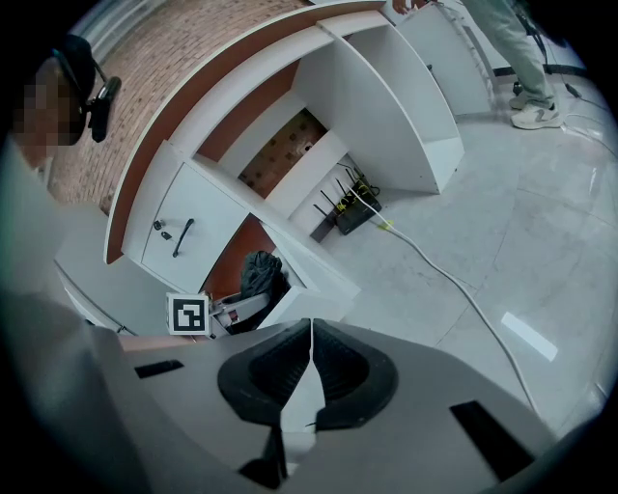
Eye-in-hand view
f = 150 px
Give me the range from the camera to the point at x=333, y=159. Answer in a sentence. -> The point at x=333, y=159 sits 0.688 metres from the camera.
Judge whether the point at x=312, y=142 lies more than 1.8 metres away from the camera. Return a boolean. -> False
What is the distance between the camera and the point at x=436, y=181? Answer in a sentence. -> Seen from the camera, the point at x=436, y=181 lies at a depth of 0.428 metres.
